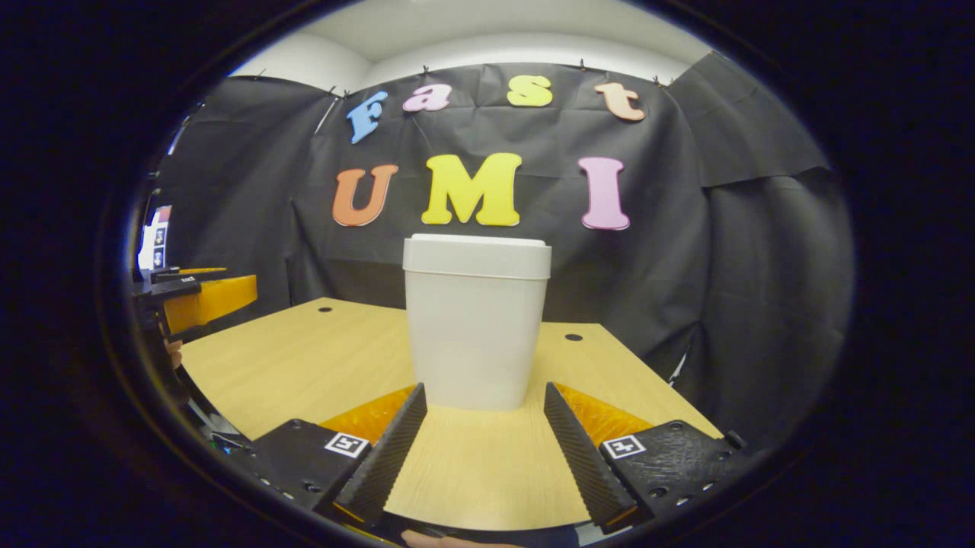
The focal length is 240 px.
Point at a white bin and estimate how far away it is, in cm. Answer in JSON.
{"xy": [475, 276], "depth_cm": 29.9}
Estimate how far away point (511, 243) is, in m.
0.290
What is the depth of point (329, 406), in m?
0.284
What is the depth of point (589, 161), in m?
0.690
